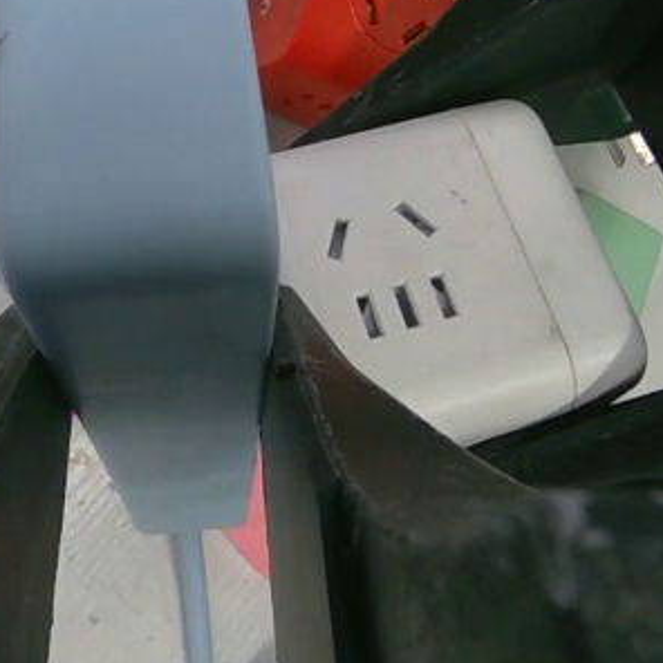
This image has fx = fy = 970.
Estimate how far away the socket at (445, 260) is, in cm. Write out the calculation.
Physical size ≈ 5.5 cm
Opposite edges: (398, 126), (507, 432)
Size in pixels = √((507 - 398)² + (432 - 126)²) = 325 px
Distance from the camera = focal length · physical size / size in pixels = 970 · 5.5 / 325 = 16.4 cm
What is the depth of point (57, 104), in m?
0.094
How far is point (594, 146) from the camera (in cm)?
34.1
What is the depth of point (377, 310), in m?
0.156
